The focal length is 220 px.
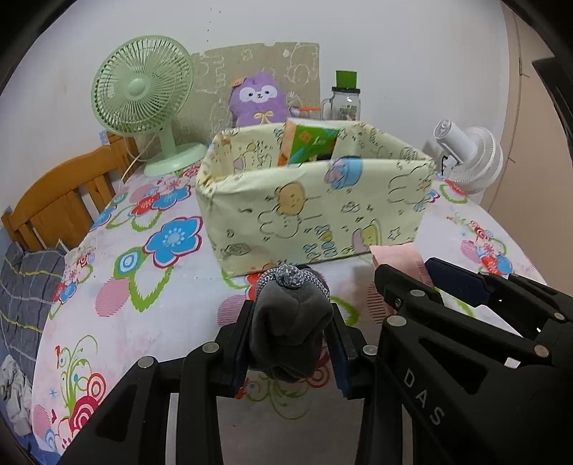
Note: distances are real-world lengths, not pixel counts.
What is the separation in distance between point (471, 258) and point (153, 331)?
13.60 inches

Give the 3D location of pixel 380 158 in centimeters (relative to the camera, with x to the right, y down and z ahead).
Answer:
(10.6, -10.7, 22.5)

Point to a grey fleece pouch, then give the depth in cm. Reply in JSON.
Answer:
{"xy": [290, 322], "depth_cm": 8.2}

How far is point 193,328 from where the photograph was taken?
162mm

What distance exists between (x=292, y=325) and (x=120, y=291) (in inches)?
8.52

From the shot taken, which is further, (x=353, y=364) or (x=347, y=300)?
(x=347, y=300)

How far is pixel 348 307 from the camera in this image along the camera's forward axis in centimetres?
17.1

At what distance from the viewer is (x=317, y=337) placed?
0.087m

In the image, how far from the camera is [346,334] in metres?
0.081

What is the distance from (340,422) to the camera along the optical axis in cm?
10.7

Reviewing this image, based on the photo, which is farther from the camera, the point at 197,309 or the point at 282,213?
the point at 197,309

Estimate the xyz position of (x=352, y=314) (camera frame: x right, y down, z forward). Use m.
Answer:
(0.051, 0.052, 0.166)

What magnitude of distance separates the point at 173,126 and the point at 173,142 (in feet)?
0.401

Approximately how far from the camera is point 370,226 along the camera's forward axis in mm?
183

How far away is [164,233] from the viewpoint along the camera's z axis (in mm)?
255

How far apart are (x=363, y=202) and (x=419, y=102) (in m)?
0.759

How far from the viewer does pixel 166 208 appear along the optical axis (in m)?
0.302

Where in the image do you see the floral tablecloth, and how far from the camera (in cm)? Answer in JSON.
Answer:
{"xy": [150, 303], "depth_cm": 17.9}
